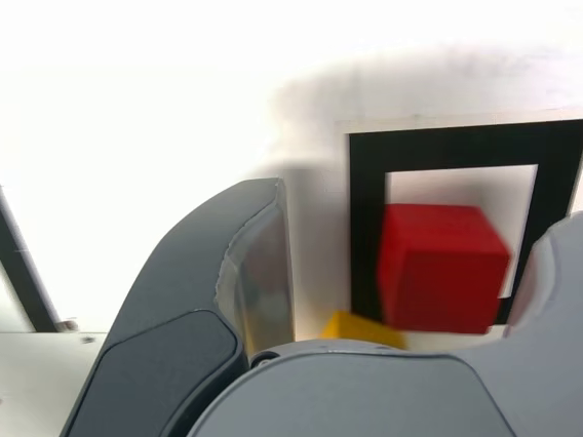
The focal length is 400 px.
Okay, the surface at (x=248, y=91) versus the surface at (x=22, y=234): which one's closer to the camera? surface at (x=248, y=91)
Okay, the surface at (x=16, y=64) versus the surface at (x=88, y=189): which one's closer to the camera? surface at (x=16, y=64)
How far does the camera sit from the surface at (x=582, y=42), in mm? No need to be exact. 149
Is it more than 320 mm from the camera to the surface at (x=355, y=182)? no
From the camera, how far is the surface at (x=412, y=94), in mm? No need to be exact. 161
